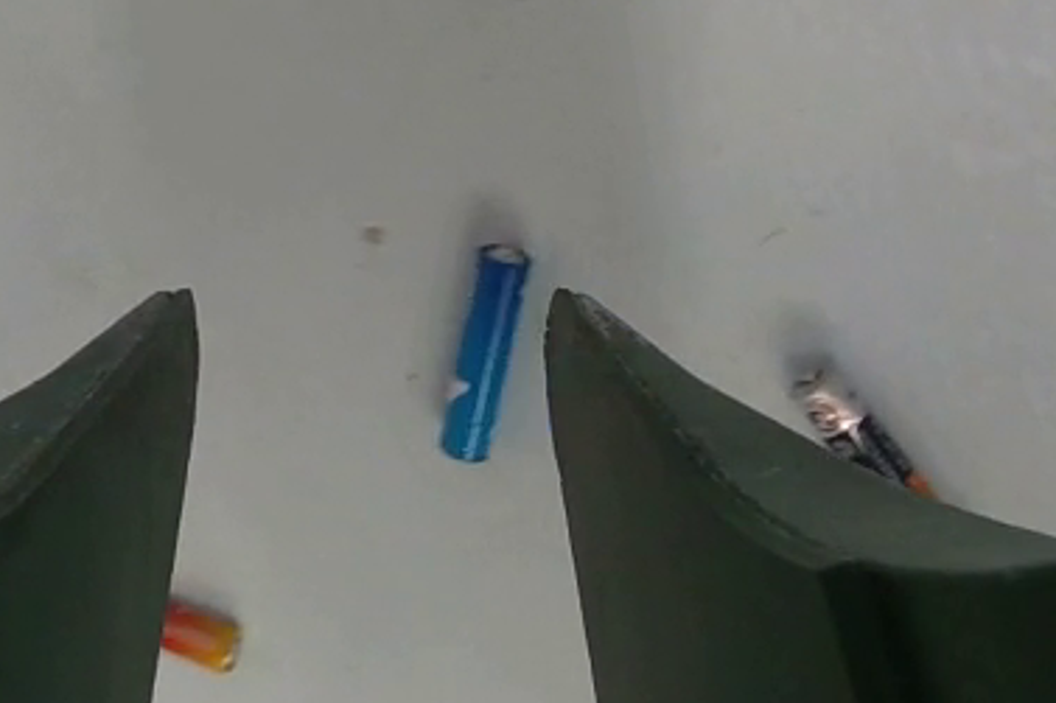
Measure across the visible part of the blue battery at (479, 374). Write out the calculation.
Actual span: about 4.4 cm
Edges: (462, 460), (507, 243)
Apparent span = sqrt((507 - 462)^2 + (460 - 243)^2) = 222 px
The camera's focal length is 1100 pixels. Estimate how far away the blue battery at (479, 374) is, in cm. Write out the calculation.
Distance = focal length * actual span / apparent span = 1100 * 4.4 / 222 = 21.8 cm
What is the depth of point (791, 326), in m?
0.193
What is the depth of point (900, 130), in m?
0.179
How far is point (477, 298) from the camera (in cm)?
20.8
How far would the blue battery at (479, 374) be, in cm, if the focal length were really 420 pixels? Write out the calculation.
Distance = focal length * actual span / apparent span = 420 * 4.4 / 222 = 8.3 cm
